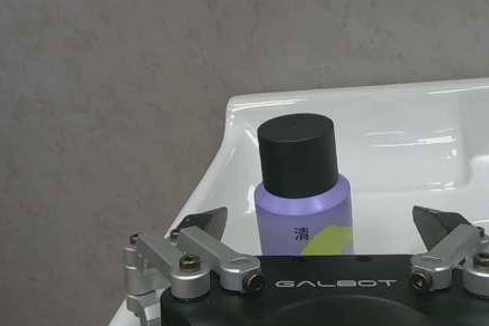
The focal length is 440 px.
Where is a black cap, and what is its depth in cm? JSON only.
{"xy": [298, 150], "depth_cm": 17.5}
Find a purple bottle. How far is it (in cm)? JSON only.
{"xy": [303, 194], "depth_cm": 17.9}
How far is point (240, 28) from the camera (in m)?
0.408
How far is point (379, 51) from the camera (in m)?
0.404
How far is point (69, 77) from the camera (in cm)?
43.9
